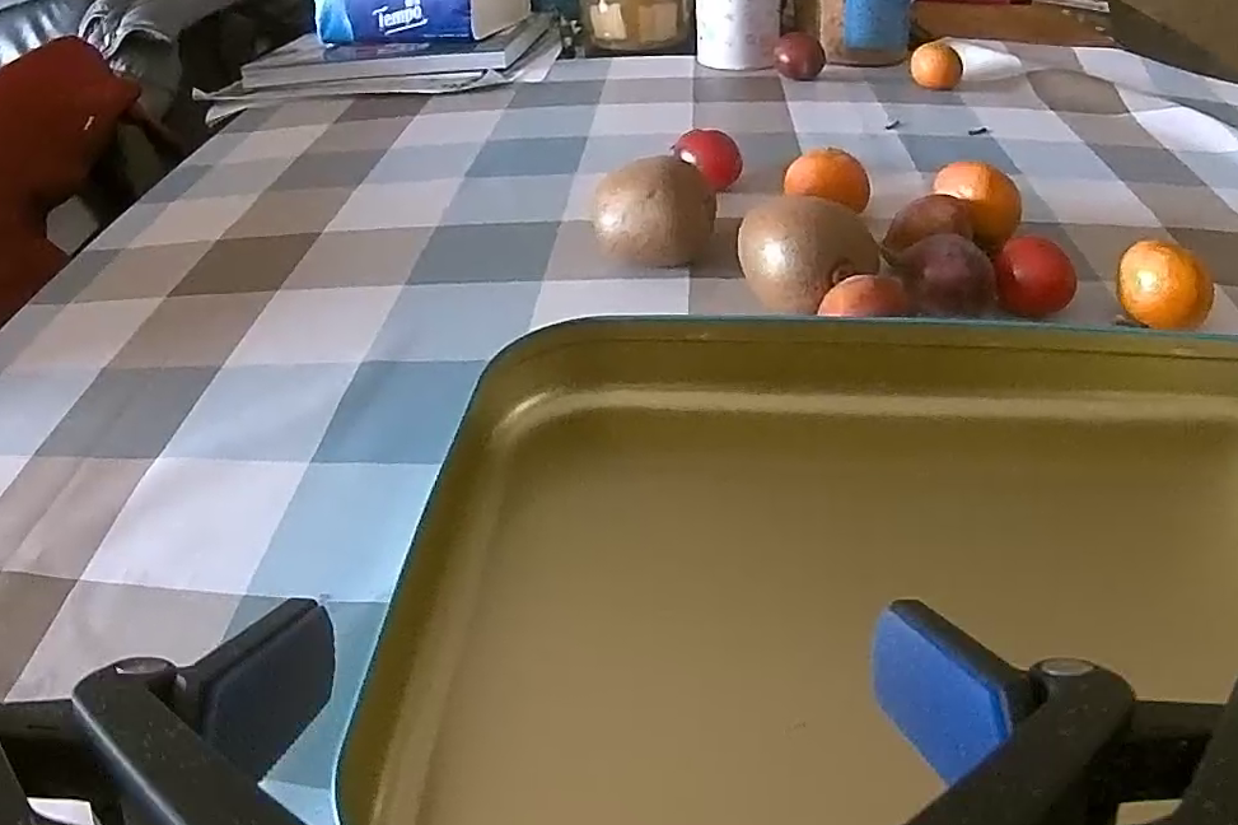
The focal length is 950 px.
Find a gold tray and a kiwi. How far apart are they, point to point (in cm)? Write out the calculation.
Gold tray: pixel (668, 535), depth ≈ 28.2 cm
Kiwi: pixel (795, 241), depth ≈ 35.8 cm
Difference across the image ≈ 11.4 cm
Depth difference = 35.8 − 28.2 = 7.6 cm
Distance = √(difference across the image² + depth difference²) = √(11.4² + 7.6²) = 13.7 cm
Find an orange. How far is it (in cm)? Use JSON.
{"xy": [1163, 288], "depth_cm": 34.1}
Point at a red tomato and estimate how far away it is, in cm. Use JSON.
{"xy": [1036, 275], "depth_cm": 36.1}
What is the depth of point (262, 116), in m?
0.695
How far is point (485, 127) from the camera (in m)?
0.616
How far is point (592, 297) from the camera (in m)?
0.412
